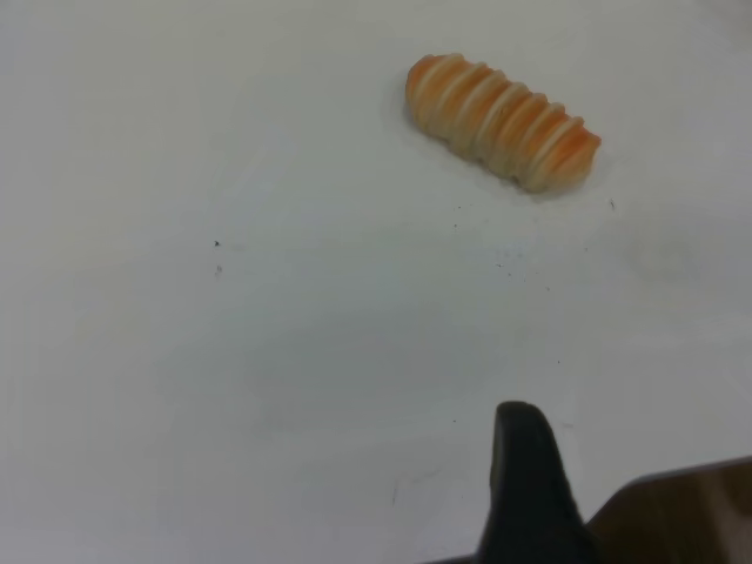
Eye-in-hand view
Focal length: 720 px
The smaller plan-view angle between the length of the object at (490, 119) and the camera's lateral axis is 40°.
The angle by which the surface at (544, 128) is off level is 5°.
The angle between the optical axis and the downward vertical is 27°.
